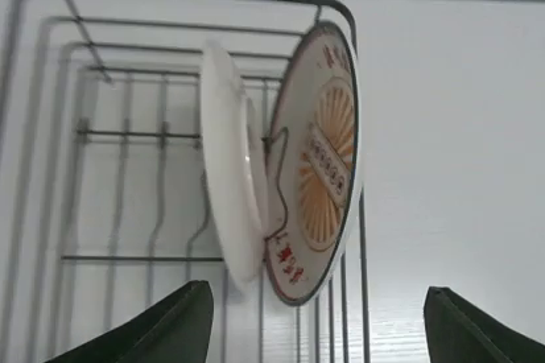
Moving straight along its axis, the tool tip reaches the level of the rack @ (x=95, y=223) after 21.2 centimeters.
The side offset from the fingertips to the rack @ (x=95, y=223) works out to 19.2 centimeters left.
